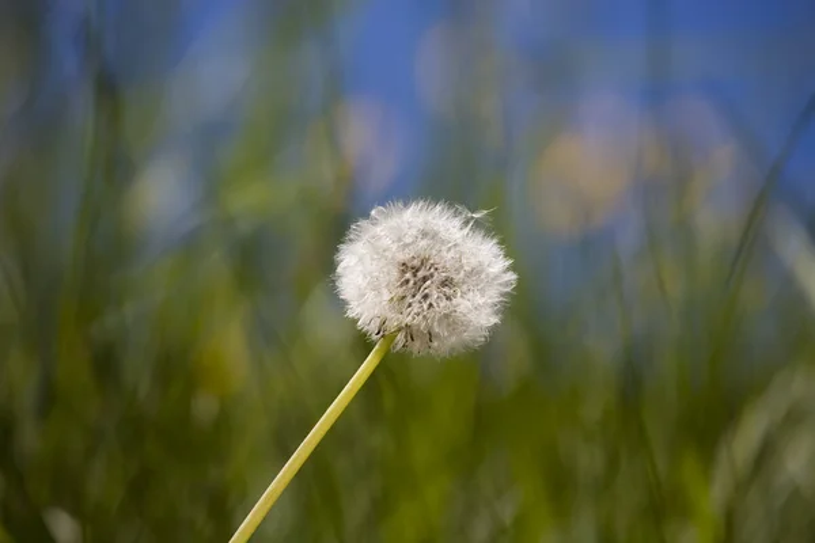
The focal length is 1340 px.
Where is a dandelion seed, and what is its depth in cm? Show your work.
Location: (424, 277)
Edges: (338, 253), (504, 300)
Apparent span = sqrt((504 - 338)^2 + (300 - 253)^2) = 173 px
True span ≈ 4.2 cm
Distance = focal length * true span / apparent span = 1340 * 4.2 / 173 = 32.5 cm
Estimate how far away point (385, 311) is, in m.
0.314
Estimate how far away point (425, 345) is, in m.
0.314
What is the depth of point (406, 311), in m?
0.314
